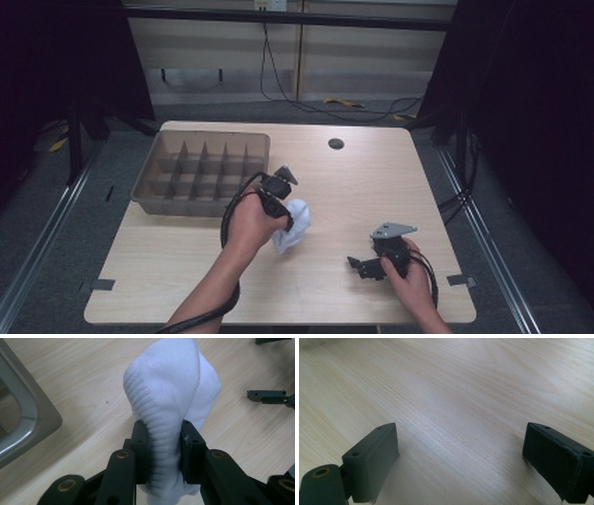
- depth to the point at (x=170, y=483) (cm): 9.3
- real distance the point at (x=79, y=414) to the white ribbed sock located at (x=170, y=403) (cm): 12.7
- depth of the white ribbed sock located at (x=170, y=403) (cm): 8.7
